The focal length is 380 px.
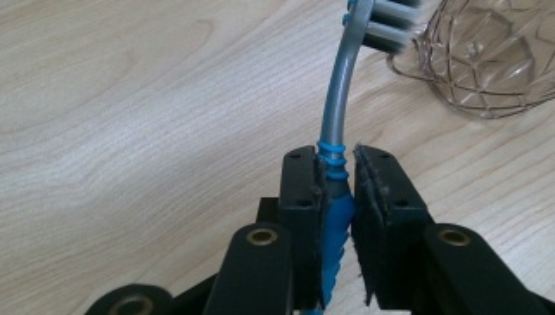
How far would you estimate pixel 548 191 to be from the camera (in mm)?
189

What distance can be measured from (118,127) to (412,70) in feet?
0.499

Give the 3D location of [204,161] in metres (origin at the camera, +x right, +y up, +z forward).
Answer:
(-0.034, -0.002, 0.182)

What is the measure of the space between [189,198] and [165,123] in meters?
0.038

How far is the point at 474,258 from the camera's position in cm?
6.4

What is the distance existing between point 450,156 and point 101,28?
0.190 m

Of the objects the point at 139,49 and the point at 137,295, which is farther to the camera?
the point at 139,49

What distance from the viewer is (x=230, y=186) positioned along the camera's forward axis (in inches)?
7.11

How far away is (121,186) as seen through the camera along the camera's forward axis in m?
0.178

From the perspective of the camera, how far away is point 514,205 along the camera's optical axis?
187mm

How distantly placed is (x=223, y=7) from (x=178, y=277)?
13.7 cm

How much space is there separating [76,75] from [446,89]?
18.3 cm

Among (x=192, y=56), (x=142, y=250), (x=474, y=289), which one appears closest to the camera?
(x=474, y=289)

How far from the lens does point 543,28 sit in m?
0.122

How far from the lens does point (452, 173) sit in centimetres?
18.8

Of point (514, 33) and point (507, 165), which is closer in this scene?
point (514, 33)

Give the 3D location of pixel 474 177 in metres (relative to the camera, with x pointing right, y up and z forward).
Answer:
(0.102, -0.010, 0.188)

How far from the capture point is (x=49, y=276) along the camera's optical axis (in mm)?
168

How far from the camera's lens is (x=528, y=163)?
0.192 meters

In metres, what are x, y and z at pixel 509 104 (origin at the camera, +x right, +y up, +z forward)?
(0.109, 0.025, 0.169)

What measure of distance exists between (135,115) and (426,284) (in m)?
0.156

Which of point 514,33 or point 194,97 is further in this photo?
point 194,97

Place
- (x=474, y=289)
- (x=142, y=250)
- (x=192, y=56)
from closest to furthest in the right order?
1. (x=474, y=289)
2. (x=142, y=250)
3. (x=192, y=56)
